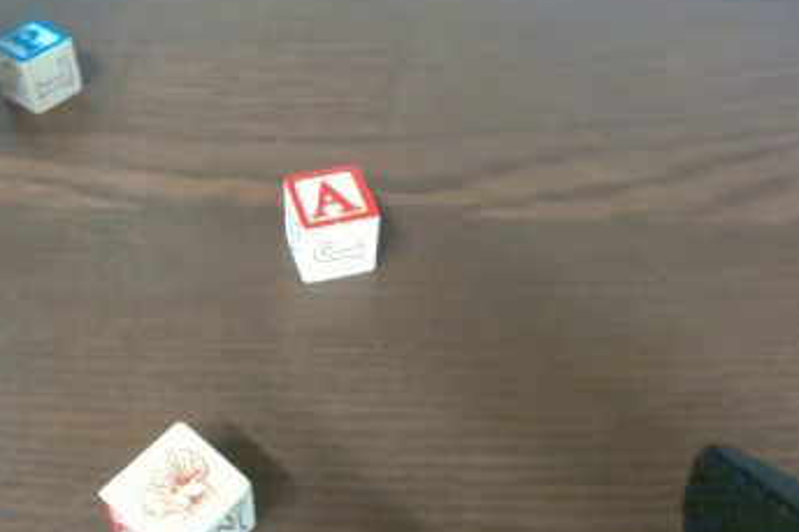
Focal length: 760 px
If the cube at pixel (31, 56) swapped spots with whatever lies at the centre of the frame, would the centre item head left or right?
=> left
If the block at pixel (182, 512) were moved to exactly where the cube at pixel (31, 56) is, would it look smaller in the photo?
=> yes
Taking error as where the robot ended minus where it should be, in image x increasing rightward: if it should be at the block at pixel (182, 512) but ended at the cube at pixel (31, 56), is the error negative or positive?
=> negative
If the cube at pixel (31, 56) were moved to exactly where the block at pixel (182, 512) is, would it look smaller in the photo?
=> no
